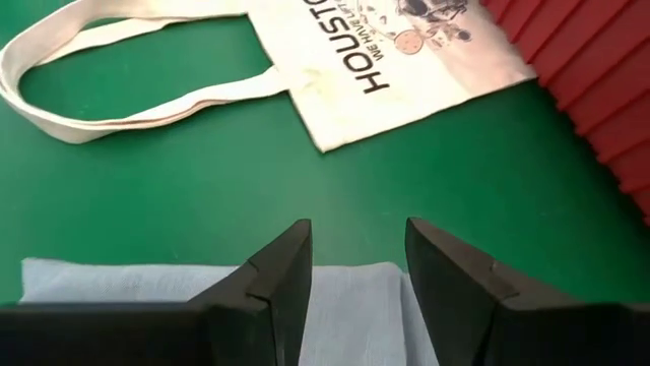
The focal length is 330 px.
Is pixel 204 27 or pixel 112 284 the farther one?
pixel 204 27

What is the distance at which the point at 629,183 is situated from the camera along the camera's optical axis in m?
0.29

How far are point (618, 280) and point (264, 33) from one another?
1.345ft

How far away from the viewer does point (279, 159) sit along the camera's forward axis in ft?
0.96

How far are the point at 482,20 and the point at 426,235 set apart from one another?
0.42m

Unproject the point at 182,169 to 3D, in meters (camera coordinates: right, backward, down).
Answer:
(-0.120, -0.278, -0.013)

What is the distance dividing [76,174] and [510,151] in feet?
1.29

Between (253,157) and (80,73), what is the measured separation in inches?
7.44

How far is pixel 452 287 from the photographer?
0.244ft

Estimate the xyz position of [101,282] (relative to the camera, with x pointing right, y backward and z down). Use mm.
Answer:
(-156, -227, 68)

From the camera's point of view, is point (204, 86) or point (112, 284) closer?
point (112, 284)

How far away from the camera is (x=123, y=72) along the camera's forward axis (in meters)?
0.32

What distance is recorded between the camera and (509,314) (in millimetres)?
56

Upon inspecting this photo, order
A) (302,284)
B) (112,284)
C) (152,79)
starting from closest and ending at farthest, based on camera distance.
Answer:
(302,284) → (112,284) → (152,79)

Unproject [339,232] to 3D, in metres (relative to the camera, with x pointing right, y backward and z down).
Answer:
(0.013, -0.269, 0.039)

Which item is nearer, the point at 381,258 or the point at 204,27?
the point at 381,258

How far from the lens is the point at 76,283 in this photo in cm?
22.5

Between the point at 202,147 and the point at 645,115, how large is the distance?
374mm

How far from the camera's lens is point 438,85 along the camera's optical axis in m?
0.35

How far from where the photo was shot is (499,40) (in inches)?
15.40

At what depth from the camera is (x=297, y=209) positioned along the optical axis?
273mm

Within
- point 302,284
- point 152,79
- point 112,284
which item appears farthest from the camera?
point 152,79

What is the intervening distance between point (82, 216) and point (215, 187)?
0.10 meters
